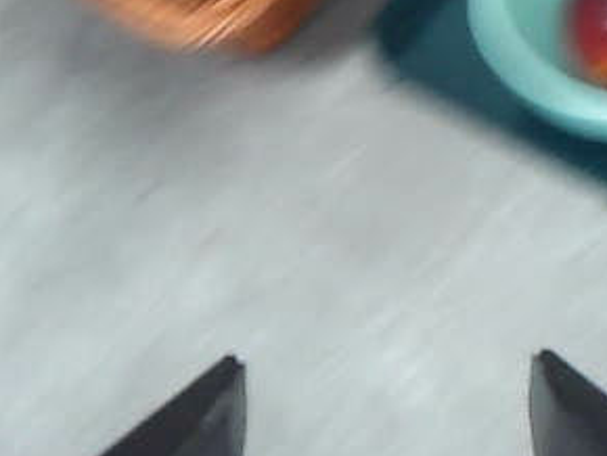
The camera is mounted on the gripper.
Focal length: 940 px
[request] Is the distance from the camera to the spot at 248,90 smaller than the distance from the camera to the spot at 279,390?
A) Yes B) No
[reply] B
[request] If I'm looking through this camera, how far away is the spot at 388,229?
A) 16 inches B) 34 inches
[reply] A
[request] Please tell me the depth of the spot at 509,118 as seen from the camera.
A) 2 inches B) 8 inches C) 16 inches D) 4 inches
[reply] C
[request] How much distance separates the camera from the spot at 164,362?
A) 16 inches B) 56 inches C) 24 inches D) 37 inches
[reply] A
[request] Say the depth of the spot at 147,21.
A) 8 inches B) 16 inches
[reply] B
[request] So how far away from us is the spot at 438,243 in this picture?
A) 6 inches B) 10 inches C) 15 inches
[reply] C
